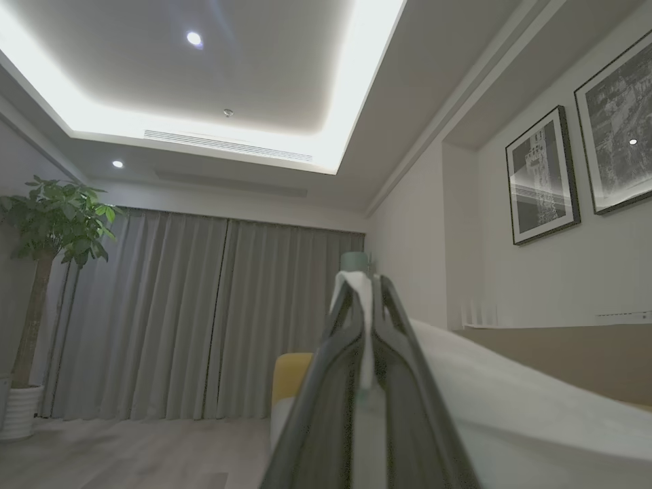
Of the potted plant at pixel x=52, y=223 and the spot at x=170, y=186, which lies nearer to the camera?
The potted plant at pixel x=52, y=223

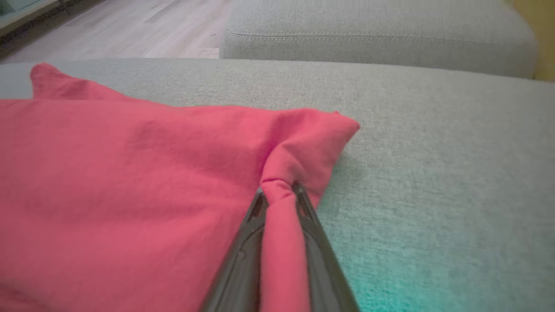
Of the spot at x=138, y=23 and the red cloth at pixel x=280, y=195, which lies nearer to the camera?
The red cloth at pixel x=280, y=195

